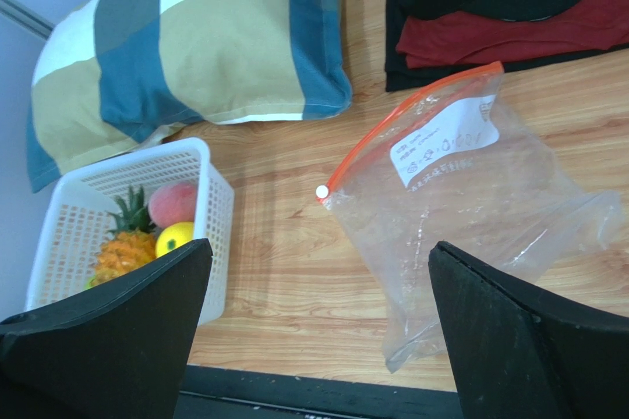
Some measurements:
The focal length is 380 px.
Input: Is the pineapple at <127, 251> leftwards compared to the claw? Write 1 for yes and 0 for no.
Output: 1
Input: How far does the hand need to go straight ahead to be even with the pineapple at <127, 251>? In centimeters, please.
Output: 19.6 cm.
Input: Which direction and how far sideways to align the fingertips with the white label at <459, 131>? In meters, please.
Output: Right: 0.135 m.
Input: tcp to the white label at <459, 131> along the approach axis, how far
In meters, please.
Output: 0.203 m.
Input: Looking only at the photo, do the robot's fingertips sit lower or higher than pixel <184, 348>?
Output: Higher.
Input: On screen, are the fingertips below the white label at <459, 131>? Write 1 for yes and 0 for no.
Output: 1.
